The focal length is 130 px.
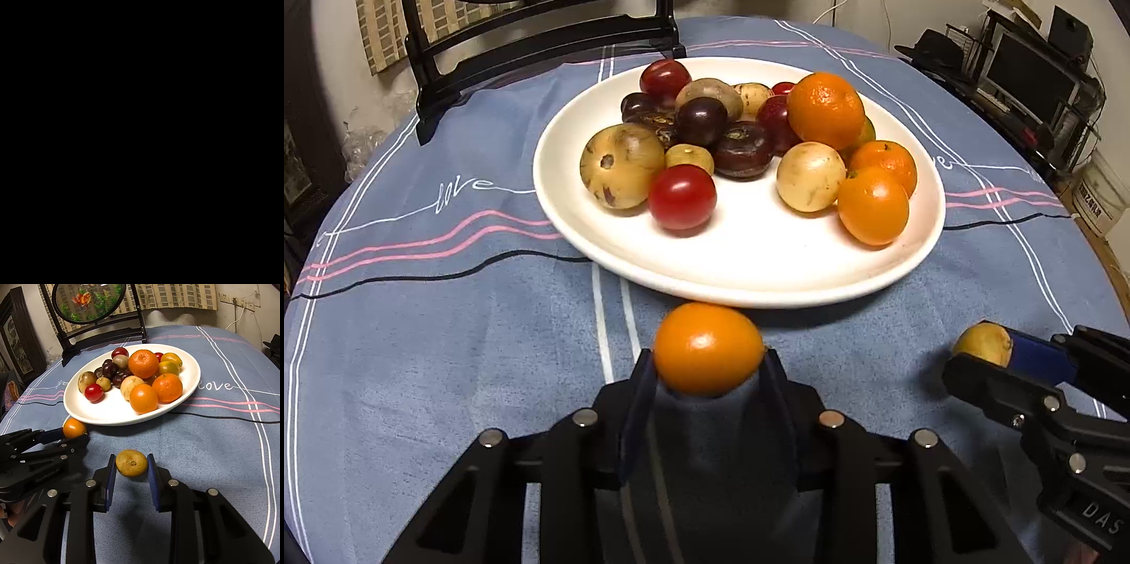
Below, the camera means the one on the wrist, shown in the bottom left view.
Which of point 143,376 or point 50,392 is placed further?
point 50,392

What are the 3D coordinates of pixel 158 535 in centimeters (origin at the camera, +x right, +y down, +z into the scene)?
(1.9, 10.5, 9.2)

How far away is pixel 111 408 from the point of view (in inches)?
8.10

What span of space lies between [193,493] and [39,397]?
0.423 metres

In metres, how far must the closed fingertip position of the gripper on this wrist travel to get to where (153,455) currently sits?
0.030

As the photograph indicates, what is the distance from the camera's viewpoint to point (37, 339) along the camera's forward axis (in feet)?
3.173

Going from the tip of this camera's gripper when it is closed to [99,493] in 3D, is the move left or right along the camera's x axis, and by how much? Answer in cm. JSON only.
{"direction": "left", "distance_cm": 1.8}

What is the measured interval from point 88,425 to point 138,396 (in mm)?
95

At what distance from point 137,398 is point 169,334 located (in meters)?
0.405

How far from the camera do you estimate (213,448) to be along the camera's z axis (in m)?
0.135

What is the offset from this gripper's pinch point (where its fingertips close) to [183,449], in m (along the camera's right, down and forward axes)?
(0.055, -0.009, 0.015)

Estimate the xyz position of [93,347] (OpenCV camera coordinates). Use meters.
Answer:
(-0.203, -0.345, 0.492)

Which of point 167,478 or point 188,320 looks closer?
point 167,478

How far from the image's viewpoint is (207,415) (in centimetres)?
16.5

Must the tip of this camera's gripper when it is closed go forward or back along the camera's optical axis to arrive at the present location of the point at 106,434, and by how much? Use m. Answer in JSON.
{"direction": "forward", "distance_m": 0.052}

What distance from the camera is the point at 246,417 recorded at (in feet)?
0.475

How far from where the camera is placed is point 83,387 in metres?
0.220

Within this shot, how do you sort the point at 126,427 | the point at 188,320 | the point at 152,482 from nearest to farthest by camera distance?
the point at 152,482 → the point at 126,427 → the point at 188,320

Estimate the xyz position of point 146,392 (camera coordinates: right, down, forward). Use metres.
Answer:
(0.008, -0.038, 0.159)

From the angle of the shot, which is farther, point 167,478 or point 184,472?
point 184,472

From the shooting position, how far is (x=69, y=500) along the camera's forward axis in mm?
59

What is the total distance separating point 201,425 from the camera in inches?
6.22

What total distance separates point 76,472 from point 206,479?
0.517 feet

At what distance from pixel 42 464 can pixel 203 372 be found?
0.286 meters

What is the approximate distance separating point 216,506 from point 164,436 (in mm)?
111

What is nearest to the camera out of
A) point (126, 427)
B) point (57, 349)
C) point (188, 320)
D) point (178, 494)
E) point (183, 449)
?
point (178, 494)

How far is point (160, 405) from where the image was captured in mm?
182
